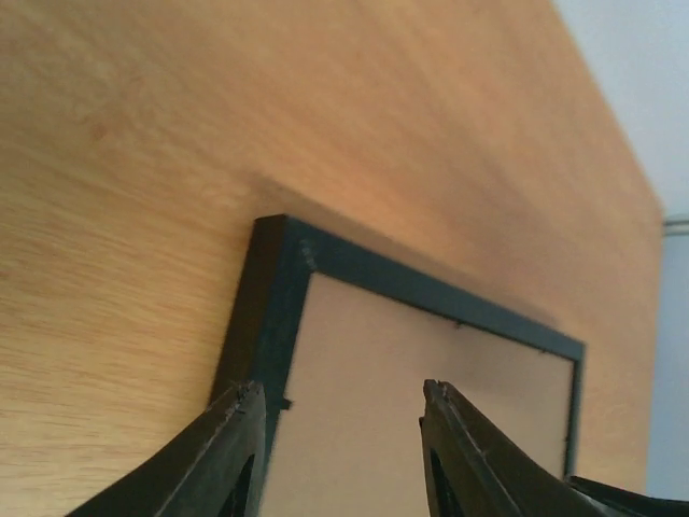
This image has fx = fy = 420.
**Estimate the distance from the camera to the surface at (149, 25). Reply in plain English.**
Around 15.5cm.

**What's the distance to the surface at (104, 355) from the camera position? Reply in plain English.**
About 14.4cm from the camera.

**Which one is closer to the lens, the surface at (566, 434) or the surface at (102, 354), in this image? Reply in plain English.**
the surface at (102, 354)

